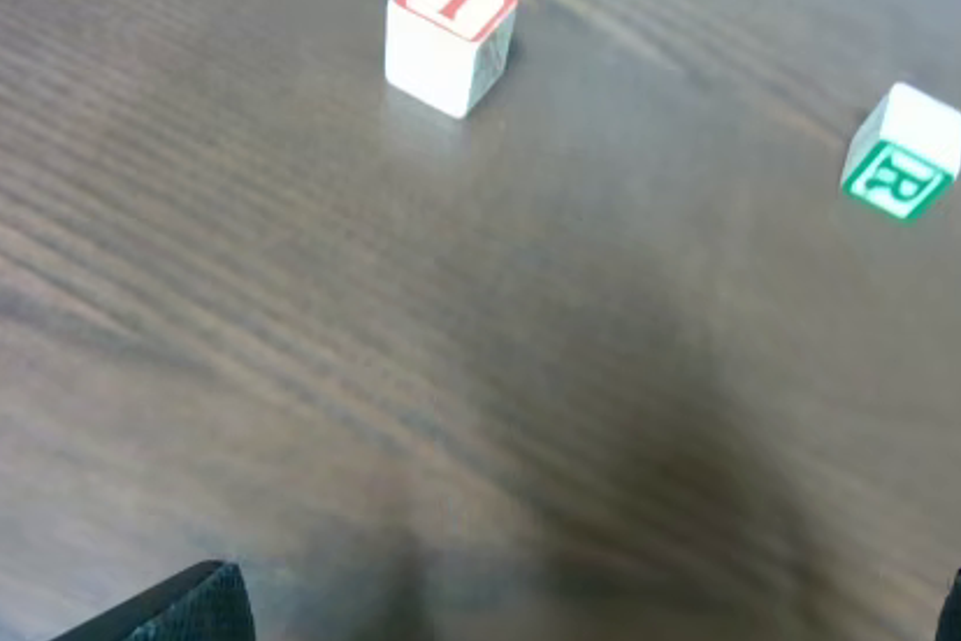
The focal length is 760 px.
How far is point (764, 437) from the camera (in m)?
0.218
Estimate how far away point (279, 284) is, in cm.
20.2
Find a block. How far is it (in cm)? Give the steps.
Position in the image: (904, 154)
Opposite edges: (878, 209), (933, 98)
Size in pixels = sqrt((933 - 878)**2 + (209 - 98)**2) = 124 px
Real size ~ 4.2 cm
Depth = focal length * real size / size in pixels = 760 * 4.2 / 124 = 25.7 cm
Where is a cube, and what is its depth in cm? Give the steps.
Position in the image: (451, 10)
Opposite edges: (389, 5), (505, 64)
Size in pixels = sqrt((505 - 389)**2 + (64 - 5)**2) = 130 px
Real size ~ 4.1 cm
Depth = focal length * real size / size in pixels = 760 * 4.1 / 130 = 24.0 cm
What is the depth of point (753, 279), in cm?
24.6
